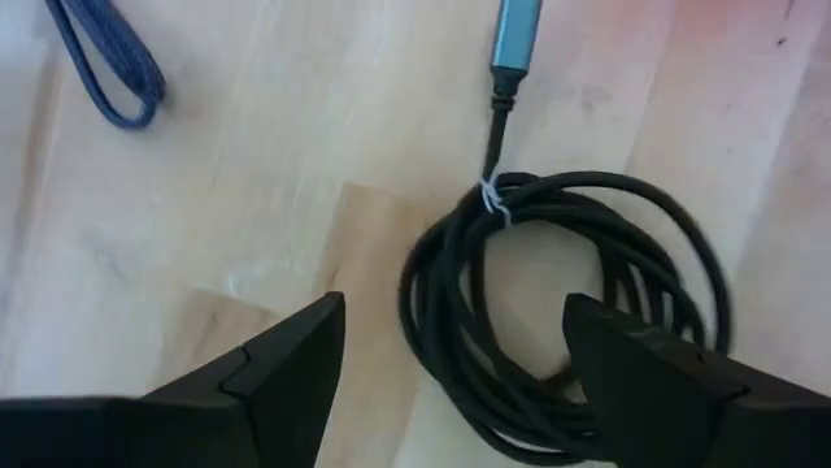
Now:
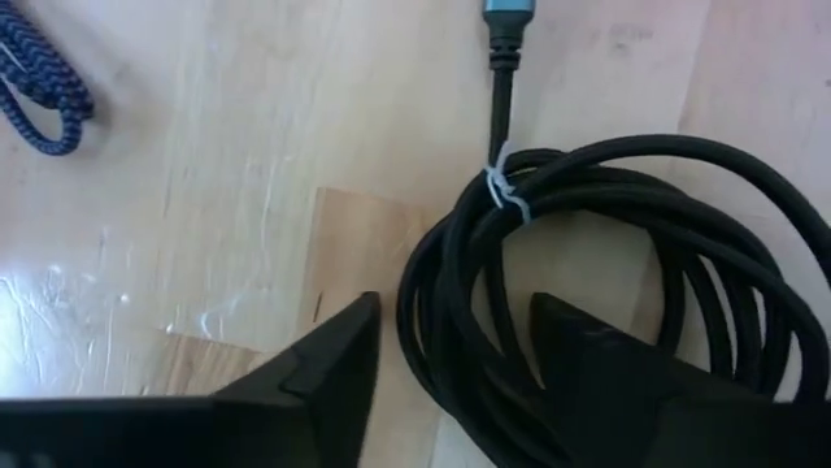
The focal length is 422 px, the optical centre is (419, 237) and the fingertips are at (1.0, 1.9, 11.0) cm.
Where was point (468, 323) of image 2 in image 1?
[456, 297]
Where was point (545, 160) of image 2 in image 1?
[525, 181]
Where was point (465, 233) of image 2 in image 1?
[462, 229]
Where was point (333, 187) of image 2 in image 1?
[355, 182]
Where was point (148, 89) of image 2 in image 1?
[208, 83]
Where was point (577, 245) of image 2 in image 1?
[543, 248]
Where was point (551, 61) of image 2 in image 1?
[537, 107]
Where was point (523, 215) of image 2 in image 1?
[506, 220]
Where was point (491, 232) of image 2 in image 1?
[480, 231]
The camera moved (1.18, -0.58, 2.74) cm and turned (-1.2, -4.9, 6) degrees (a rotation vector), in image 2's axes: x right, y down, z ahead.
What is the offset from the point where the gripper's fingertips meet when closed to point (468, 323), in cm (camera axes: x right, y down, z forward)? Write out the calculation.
Same point in image 1: (456, 297)
Lens distortion: small
Corrected for the turn = (456, 297) rotated by (1.2, 4.9, -6) degrees = (498, 283)
Shift in y = 283 - 323 = -40 px
Pixels from centre = 283 - 237 = 46 px
Depth = (focal length × move down - pixels from centre × move ahead) / shift = (422 × (-0.58) - 46 × 2.74) / (-40) = (-244.76 - 126.04) / (-40) = -370.8 / (-40) = 9.3 cm
Right of the camera = (x - centre x) × depth / focal length = (468 - 419) × 9.3 / 422 = 1.1 cm
Down from the camera = (y - centre y) × depth / focal length = (323 - 237) × 9.3 / 422 = 1.9 cm
Offset = (right, down, depth) - fingertips = (1.1, 1.9, 9.3) - (1.0, 1.9, 11.0) = (0.1, 0.0, -1.7) cm
Between the fingers? yes
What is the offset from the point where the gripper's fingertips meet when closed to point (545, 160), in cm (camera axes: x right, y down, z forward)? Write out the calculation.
Same point in image 1: (525, 181)
Lens distortion: small, but there's too little parallax to triangulate reliably
Depth ≈ 9.5 cm
Right of the camera = (x - centre x) × depth / focal length = (545 - 419) × 9.5 / 422 = 2.8 cm
Down from the camera = (y - centre y) × depth / focal length = (160 - 237) × 9.5 / 422 = -1.7 cm
Offset = (right, down, depth) - fingertips = (2.8, -1.7, 9.5) - (1.0, 1.9, 11.0) = (1.8, -3.6, -1.5) cm
Between the fingers? no
